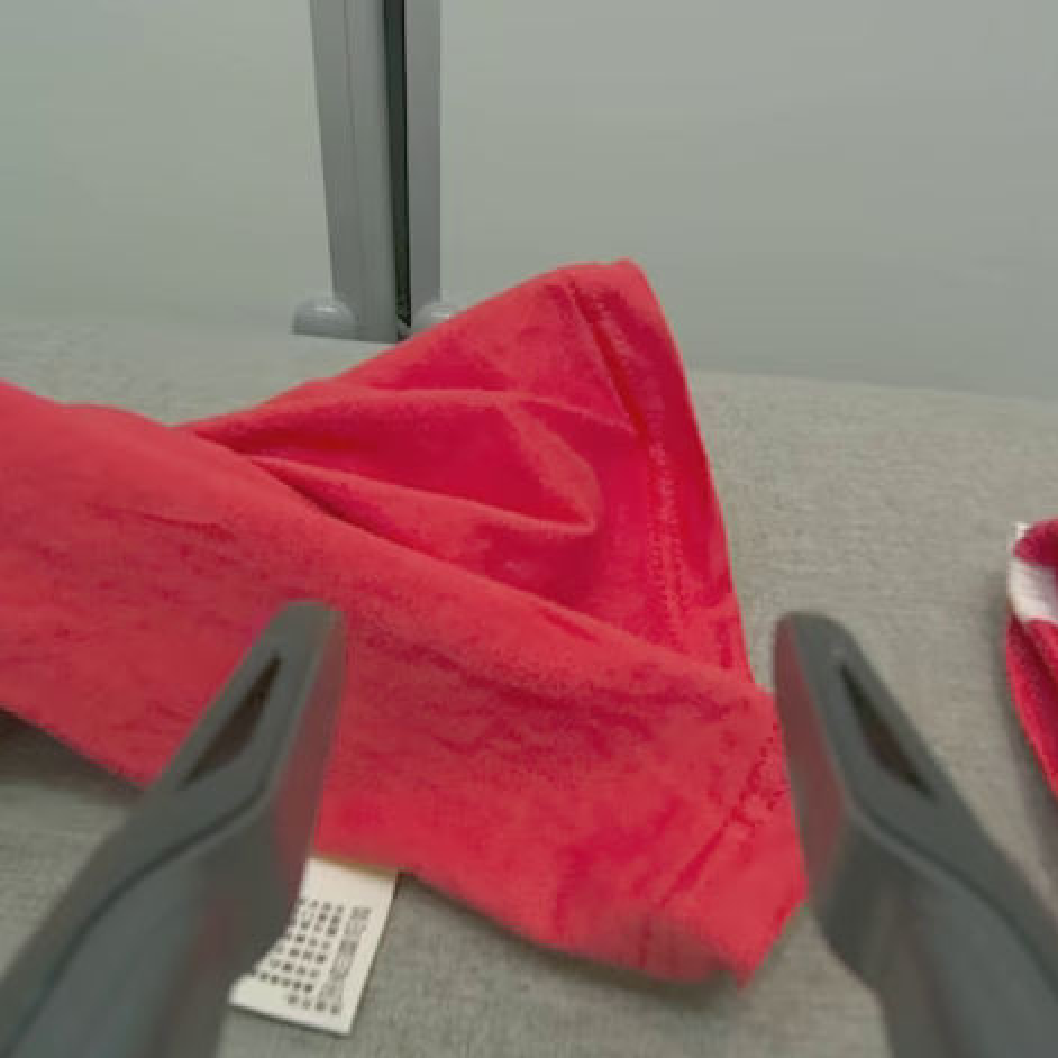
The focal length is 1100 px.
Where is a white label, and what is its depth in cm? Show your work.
Position in the image: (299, 989)
Edge pixels: (288, 1021), (339, 863)
Apparent span = sqrt((339 - 288)^2 + (1021 - 863)^2) = 166 px
Actual span ≈ 2.7 cm
Distance from the camera = focal length * actual span / apparent span = 1100 * 2.7 / 166 = 17.9 cm
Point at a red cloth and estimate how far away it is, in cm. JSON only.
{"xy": [459, 488], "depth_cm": 21.9}
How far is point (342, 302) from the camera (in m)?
0.645
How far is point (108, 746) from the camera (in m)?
0.178
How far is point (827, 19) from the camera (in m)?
0.538
